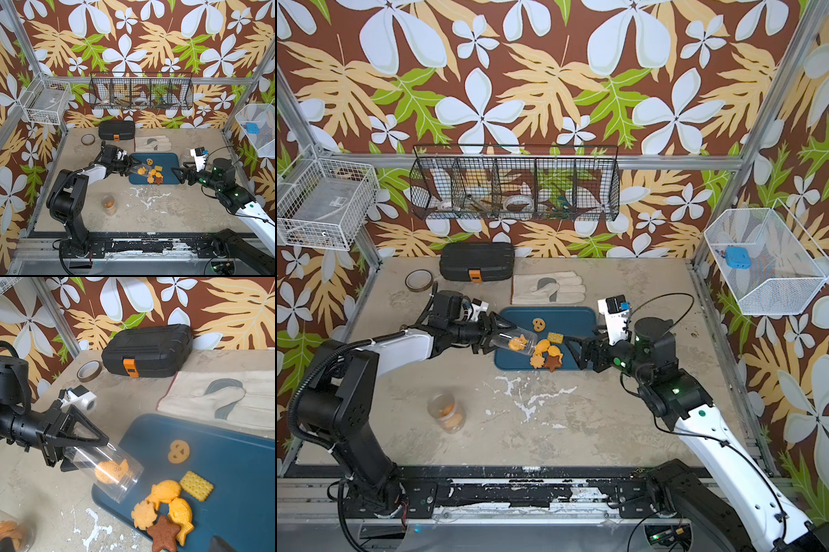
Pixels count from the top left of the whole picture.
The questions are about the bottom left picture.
Relative to the camera, the blue tray near (247, 486) sits at a depth of 33 centimeters.
Going straight from the blue tray near (247, 486) to the spot at pixel (178, 396) covers 22 centimeters.
The camera sees the spot at pixel (74, 511) at a depth of 39 centimeters.
The distance between the lens and the spot at pixel (236, 475) is 35 centimeters.
Measured from the camera, the spot at pixel (147, 408) is 52 centimeters away.
Looking at the spot at pixel (139, 461) and the spot at pixel (178, 396), the camera sits closer to the spot at pixel (139, 461).
Measured from the camera, the farther of the spot at pixel (43, 511) and the spot at pixel (10, 543) is the spot at pixel (43, 511).
